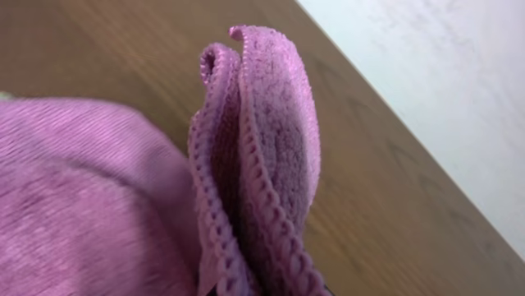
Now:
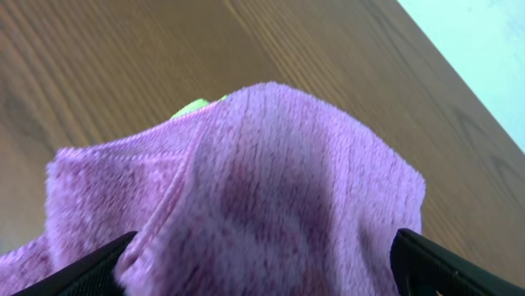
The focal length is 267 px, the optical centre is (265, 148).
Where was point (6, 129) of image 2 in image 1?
out of view
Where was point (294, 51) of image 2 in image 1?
[119, 17]
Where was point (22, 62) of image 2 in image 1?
out of view
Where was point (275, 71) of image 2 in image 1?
[92, 45]
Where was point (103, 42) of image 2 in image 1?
out of view
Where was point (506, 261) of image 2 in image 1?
[358, 186]
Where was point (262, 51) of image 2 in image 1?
[70, 21]
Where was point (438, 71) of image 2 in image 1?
[296, 22]
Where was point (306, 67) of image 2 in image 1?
[137, 36]
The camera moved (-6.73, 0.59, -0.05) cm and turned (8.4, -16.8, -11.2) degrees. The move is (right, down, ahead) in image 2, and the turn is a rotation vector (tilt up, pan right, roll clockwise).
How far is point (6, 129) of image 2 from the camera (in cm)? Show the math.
Same point in image 1: out of view, so can't triangulate
Depth ≈ 14.8 cm
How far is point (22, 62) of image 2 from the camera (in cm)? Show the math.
Same point in image 1: out of view, so can't triangulate
Depth ≈ 16.5 cm
